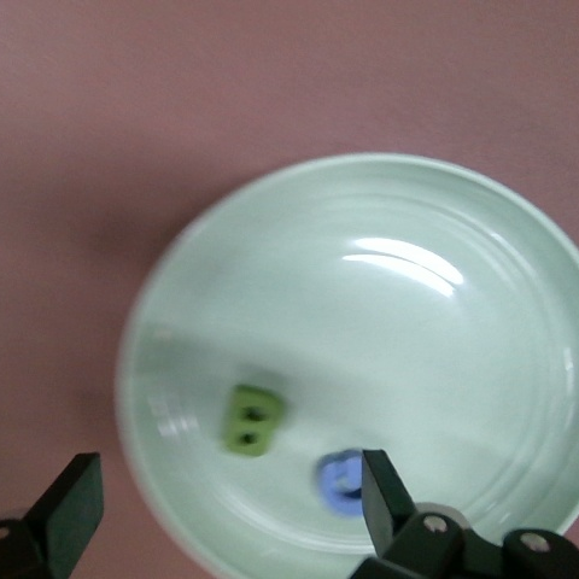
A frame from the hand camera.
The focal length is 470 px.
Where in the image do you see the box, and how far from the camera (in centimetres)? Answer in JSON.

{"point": null, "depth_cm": null}

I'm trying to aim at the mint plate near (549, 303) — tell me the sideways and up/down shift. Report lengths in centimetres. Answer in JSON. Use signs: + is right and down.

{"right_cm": 12.6, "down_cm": -5.2}

